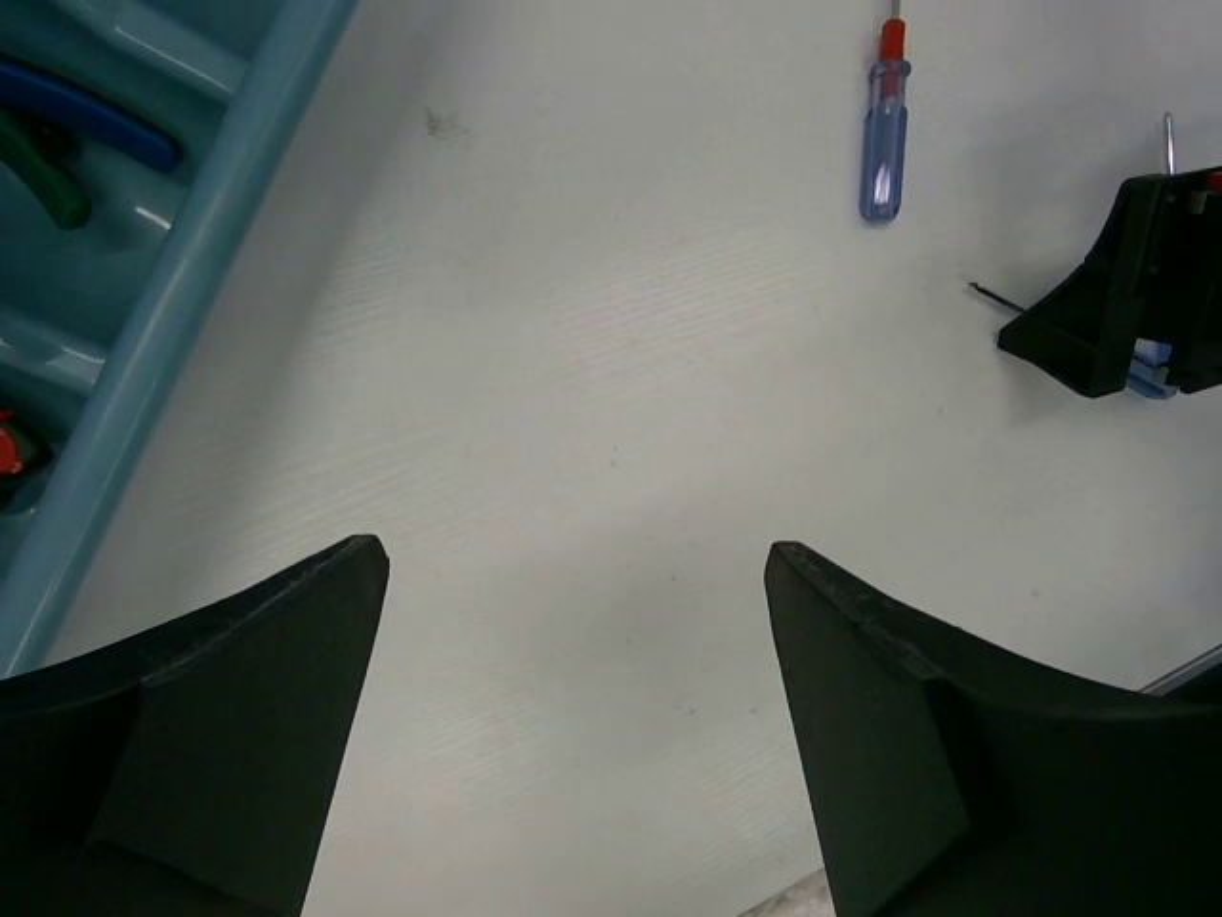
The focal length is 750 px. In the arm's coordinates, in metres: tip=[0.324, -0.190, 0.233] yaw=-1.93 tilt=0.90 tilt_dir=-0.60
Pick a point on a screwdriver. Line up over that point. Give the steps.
Screwdriver: pixel (888, 75)
Where the gripper would land: (464, 498)
Gap right in the picture: about 0.214 m
Gap up in the picture: about 0.218 m
Picture right, in the arm's axes = (cos(yaw), sin(yaw)) = (cos(-1.93), sin(-1.93)) = (-0.352, -0.936)
Picture up, in the arm's axes = (-sin(yaw), cos(yaw)) = (0.936, -0.352)
Move = gap right * picture right + gap up * picture up = 0.214 * (-0.352, -0.936) + 0.218 * (0.936, -0.352) = (0.129, -0.277) m
Goal = tip + move = (0.324, -0.190) + (0.129, -0.277) = (0.453, -0.467) m
Length of the move = sqrt(0.129^2 + (-0.277)^2) = 0.306 m
Lined up to begin with (within 0.02 m)? 0.306 >= 0.02, so no
